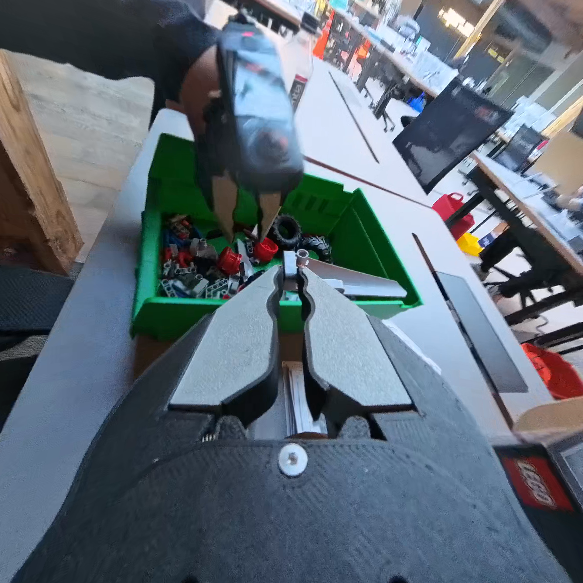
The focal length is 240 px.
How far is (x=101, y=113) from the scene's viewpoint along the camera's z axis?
154.1 centimetres

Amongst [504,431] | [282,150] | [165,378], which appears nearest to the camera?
[165,378]

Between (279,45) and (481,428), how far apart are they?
1.68 meters

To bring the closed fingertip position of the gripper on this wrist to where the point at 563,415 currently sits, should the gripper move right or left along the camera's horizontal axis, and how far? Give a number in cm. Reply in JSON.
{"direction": "right", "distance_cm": 29.2}

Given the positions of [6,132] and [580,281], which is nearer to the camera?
[6,132]

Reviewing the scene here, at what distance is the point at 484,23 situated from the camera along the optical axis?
477.9 centimetres

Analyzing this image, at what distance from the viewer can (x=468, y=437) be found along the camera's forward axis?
0.06m

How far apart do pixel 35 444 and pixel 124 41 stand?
0.33 meters

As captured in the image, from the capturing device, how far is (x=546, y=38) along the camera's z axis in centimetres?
459.2

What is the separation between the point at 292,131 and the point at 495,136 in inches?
228.68

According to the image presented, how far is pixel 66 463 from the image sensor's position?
0.18m

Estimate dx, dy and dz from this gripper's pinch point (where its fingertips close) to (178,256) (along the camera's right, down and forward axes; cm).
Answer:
(-13.4, -2.8, 14.0)

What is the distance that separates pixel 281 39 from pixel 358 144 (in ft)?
3.04

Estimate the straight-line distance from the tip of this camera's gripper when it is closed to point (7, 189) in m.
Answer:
0.95

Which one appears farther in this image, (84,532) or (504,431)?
(504,431)

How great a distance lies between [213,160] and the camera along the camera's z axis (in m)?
0.22

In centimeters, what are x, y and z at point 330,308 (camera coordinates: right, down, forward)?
(1.6, 0.7, 9.9)

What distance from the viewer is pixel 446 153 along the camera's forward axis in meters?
1.21

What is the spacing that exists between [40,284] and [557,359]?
2263 mm

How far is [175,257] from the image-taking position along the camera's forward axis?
29.7cm

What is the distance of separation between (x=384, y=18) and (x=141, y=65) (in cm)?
667.6

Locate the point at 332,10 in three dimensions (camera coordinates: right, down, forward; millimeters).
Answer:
(731, -5072, 4410)

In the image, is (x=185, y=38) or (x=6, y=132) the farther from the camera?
(x=6, y=132)

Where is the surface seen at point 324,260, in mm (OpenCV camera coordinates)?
(47, -44, 344)

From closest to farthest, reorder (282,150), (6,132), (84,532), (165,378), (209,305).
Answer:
(84,532), (165,378), (282,150), (209,305), (6,132)

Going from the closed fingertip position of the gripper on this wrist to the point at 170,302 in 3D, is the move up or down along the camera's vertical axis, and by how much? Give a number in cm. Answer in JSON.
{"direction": "down", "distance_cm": 2.2}

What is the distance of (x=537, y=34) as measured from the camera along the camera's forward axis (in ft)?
15.16
